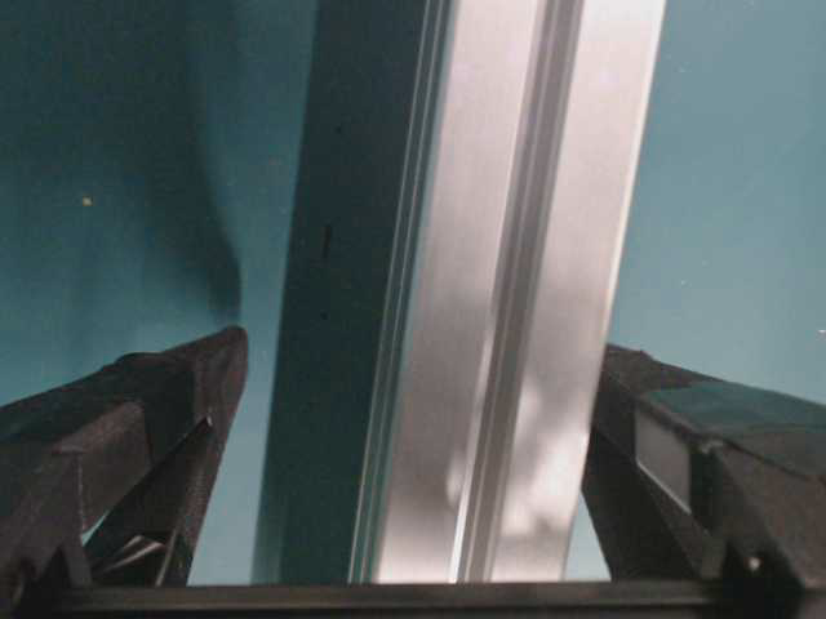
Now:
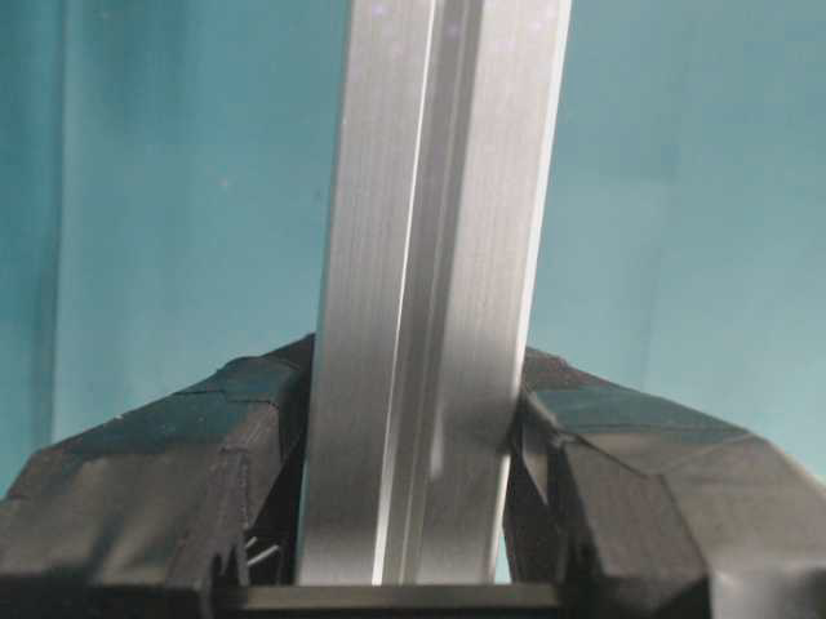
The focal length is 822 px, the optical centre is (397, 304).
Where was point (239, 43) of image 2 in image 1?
out of view
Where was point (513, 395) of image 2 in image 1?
moved
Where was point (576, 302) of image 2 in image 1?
out of view
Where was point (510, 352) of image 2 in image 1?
moved
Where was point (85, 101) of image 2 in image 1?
out of view
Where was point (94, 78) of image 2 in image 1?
out of view
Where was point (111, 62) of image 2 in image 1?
out of view
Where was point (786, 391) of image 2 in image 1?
out of view
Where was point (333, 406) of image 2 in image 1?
moved
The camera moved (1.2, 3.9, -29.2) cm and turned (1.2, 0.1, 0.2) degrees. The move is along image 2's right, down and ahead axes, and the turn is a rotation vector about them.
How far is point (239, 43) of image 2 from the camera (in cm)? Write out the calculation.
In image 1: out of view, so can't triangulate
Depth by eye ≈ 38.3 cm
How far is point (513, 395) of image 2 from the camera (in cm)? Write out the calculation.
In image 1: it moved, so can't triangulate
Depth by eye ≈ 11.7 cm
